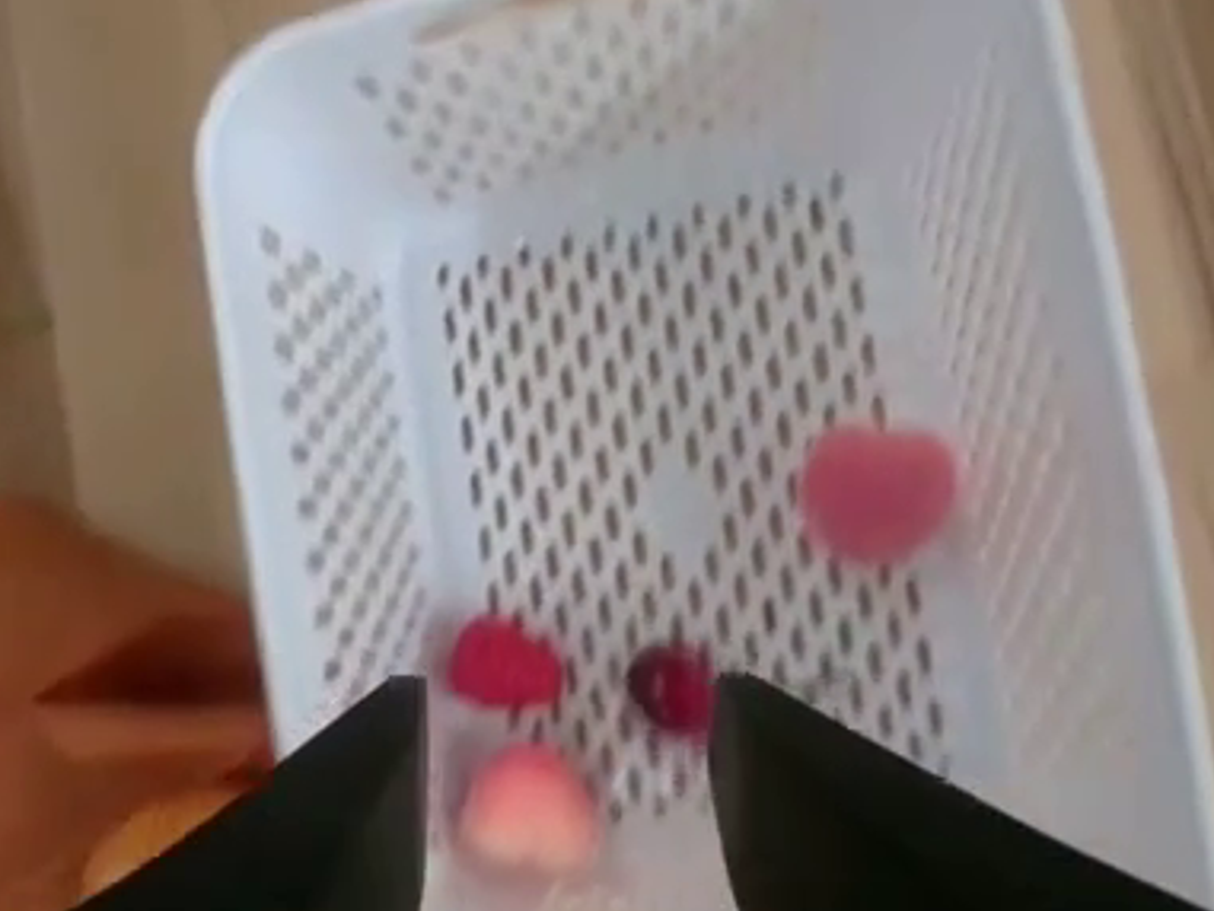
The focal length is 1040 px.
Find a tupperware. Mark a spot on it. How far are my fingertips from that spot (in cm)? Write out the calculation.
Where the fingertips would meet: pixel (587, 716), depth ≈ 10.9 cm
Tupperware: pixel (724, 444), depth ≈ 25.1 cm
Ahead = object depth - fingertip depth = 25.1 - 10.9 = 14.2 cm
Right of the fingertips ≈ 4.7 cm
Down from the fingertips ≈ -4.2 cm
Straight-line distance = √(ahead² + right² + down²) = √(14.2² + 4.7² + (-4.2)²) = 15.5 cm
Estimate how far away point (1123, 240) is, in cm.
23.5
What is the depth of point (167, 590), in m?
0.267
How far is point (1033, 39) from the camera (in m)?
0.163
